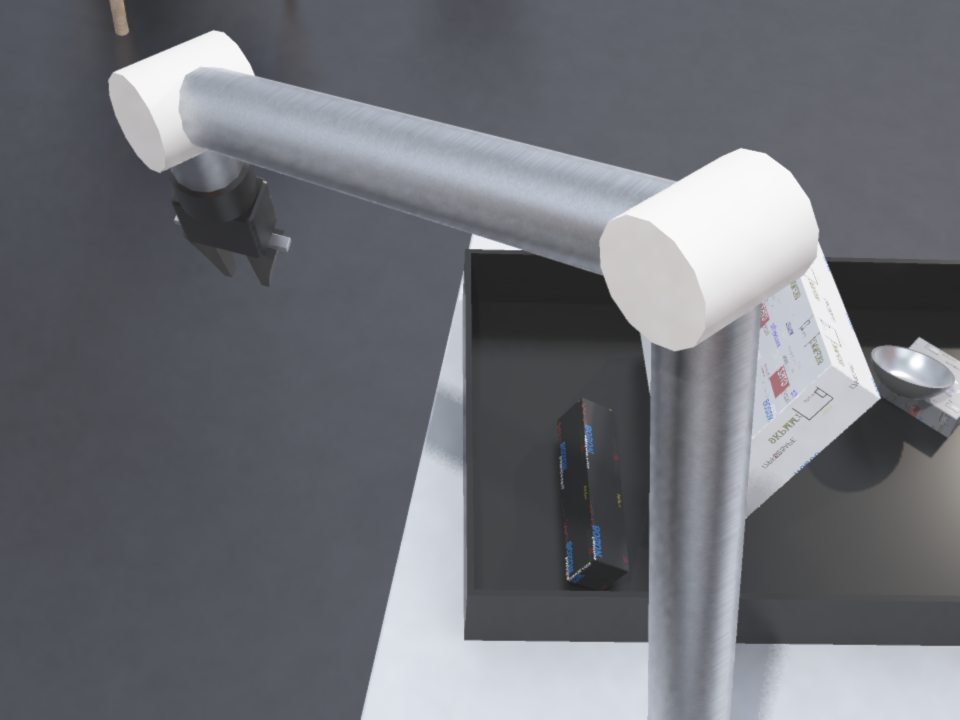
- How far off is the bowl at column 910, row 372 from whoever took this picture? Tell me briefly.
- It's roughly 1.36 metres from the lens.
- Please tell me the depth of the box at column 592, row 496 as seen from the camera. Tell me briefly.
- I'd estimate 1.22 metres.
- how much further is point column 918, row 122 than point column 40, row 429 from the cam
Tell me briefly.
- It's 0.61 metres deeper.
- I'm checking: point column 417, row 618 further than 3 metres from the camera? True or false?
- False.
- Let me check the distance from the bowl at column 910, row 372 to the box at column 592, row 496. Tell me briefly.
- Best guess: 0.37 metres.
